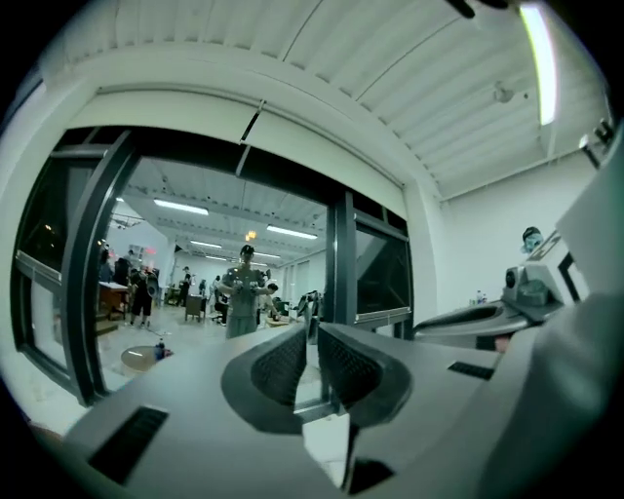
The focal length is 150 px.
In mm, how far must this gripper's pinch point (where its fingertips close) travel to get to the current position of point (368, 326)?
1059

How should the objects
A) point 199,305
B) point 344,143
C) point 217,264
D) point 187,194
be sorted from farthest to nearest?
point 217,264
point 199,305
point 187,194
point 344,143

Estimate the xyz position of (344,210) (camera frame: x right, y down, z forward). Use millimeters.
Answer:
(251, -314, 1054)

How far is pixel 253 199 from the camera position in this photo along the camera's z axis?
2608 mm

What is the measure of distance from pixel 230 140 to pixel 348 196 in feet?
2.914

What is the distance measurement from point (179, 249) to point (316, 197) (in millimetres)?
5346

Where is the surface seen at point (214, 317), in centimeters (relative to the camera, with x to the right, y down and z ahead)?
(-313.1, 213.5, 405.8)

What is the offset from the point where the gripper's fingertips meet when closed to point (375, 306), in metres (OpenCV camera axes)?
(0.499, 0.375, 0.945)

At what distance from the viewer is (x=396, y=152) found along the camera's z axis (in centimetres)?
119.7

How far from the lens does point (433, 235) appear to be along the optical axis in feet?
4.181

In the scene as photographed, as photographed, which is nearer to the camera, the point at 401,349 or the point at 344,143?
the point at 401,349

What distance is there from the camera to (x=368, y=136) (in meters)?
1.045

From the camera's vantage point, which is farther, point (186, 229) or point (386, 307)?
point (186, 229)

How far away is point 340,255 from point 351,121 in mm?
1110

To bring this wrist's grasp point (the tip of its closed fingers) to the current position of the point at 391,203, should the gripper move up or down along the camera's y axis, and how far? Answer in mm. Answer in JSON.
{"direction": "up", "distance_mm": 541}

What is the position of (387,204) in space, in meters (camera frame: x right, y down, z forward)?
(0.728, -0.456, 1.266)

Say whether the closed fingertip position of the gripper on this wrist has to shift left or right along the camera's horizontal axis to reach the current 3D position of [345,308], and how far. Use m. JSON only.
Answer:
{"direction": "right", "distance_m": 0.209}

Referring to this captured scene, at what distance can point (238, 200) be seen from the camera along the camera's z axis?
2.621 m

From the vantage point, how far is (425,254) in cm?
124.7

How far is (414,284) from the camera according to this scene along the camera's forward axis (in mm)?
1294

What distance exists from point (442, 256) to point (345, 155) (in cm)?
148.1

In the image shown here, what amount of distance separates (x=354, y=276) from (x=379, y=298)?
0.384 meters

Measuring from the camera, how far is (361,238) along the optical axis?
3.688ft

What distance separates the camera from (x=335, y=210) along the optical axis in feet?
3.763

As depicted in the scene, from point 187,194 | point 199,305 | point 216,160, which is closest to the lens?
point 216,160

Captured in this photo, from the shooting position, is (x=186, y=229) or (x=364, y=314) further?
(x=186, y=229)

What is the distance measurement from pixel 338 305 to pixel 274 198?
2286mm
